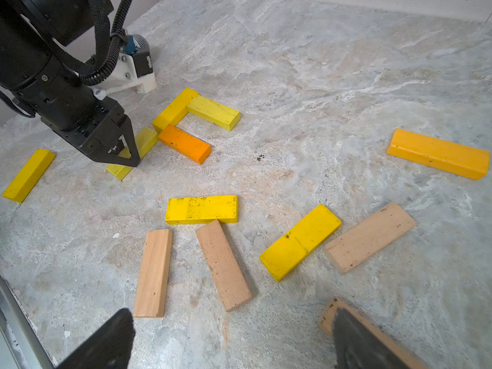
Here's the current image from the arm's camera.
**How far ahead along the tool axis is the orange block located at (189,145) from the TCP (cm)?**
Roughly 26.1 cm.

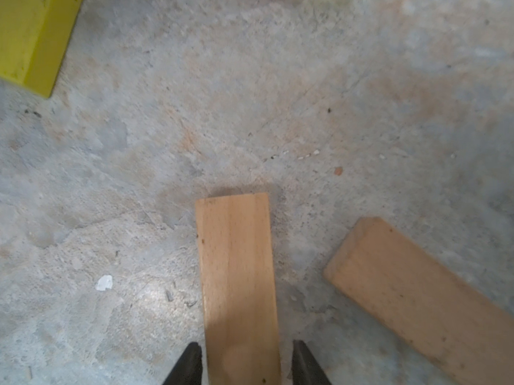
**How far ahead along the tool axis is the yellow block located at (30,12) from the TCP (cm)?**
Roughly 6.6 cm.

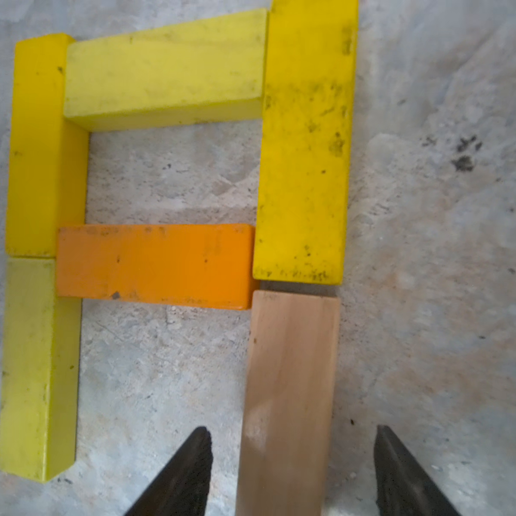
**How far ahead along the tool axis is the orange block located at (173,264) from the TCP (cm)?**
Roughly 3.5 cm.

